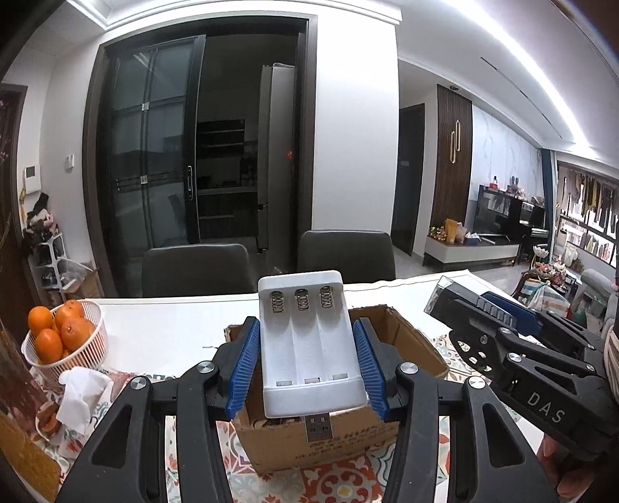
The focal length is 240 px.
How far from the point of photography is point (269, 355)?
109 millimetres

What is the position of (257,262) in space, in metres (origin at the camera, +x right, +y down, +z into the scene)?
(-0.394, -0.004, 1.875)

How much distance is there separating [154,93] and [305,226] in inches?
54.70

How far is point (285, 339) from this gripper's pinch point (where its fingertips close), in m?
0.019

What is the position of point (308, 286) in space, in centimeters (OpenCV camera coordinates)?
(0.1, 1.3, 12.9)

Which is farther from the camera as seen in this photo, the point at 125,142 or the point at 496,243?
the point at 496,243

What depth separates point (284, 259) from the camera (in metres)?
1.765

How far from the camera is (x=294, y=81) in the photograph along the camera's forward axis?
4.093 feet

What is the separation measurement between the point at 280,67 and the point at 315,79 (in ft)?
1.133

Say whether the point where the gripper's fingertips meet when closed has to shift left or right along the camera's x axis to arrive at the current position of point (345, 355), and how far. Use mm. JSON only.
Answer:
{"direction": "right", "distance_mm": 19}

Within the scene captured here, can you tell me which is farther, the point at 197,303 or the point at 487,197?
the point at 487,197

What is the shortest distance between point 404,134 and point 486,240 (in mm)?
1861

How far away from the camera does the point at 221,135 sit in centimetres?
282.7

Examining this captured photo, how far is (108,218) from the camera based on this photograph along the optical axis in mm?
1209

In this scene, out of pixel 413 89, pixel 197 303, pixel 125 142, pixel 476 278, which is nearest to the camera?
pixel 197 303

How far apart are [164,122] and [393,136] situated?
4.901 feet

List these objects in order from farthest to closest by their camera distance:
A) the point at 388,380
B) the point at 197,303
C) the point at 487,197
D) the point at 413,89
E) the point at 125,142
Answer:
the point at 487,197
the point at 413,89
the point at 125,142
the point at 197,303
the point at 388,380

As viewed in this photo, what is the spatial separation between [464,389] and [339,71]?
1.630 meters

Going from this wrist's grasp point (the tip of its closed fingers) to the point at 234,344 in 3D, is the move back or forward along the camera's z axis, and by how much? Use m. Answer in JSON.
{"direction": "back", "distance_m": 0.035}

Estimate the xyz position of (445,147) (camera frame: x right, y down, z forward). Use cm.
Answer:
(163.3, -136.4, 222.3)

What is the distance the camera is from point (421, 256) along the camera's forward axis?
9.275ft

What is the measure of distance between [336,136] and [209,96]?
247.2cm

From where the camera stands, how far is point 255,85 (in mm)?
2536

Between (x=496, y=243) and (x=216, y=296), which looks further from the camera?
(x=496, y=243)

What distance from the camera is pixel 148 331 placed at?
456 millimetres

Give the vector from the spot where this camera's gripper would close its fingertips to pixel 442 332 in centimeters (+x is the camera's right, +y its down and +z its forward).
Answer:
(32.8, 13.2, 36.1)

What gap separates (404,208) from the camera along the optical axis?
315.4 centimetres
